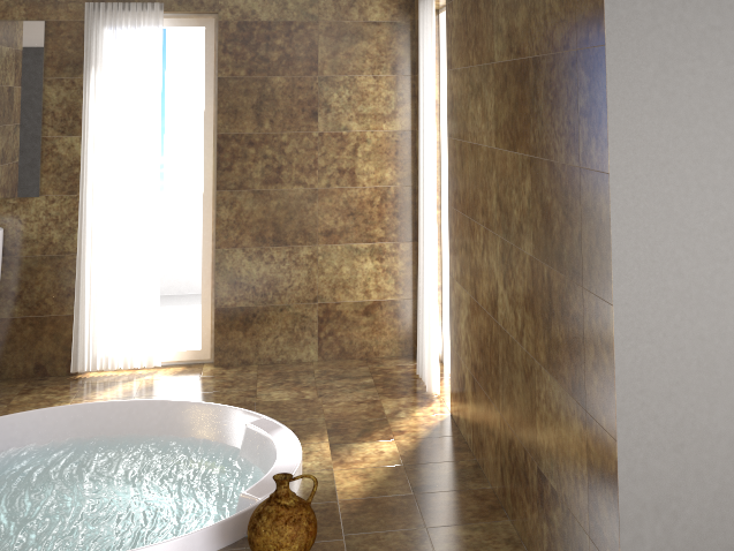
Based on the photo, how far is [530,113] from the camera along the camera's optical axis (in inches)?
140

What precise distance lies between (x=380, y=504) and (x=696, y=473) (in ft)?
5.91

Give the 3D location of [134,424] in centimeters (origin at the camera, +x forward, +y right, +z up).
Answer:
(520, -109, -66)

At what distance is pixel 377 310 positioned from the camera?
668cm

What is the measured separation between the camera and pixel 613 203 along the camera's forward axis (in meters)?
2.77

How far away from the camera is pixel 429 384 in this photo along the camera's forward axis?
5.87 metres

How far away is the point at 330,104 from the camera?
6429 mm

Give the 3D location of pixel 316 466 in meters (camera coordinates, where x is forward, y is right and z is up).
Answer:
(4.55, -0.20, -0.76)

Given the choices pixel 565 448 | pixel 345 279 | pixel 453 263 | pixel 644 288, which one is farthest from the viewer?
pixel 345 279

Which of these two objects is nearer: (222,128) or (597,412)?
(597,412)

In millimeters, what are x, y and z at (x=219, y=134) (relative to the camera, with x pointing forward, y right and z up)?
(6400, -938, 875)

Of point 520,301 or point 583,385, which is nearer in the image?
point 583,385

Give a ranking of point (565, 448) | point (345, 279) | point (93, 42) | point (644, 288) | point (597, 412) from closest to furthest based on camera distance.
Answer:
point (644, 288) → point (597, 412) → point (565, 448) → point (93, 42) → point (345, 279)

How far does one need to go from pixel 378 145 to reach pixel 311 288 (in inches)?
38.7

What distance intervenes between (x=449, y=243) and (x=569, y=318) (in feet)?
7.11

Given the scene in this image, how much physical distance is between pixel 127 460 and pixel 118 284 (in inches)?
73.7

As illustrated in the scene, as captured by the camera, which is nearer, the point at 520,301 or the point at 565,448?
the point at 565,448

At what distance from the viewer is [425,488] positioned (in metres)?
4.62

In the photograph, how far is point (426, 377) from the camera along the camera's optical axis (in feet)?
19.3

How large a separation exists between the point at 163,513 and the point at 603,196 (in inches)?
90.5

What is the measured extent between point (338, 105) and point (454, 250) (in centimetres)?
164

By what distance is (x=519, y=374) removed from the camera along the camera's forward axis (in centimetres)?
398

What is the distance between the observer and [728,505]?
9.66 feet
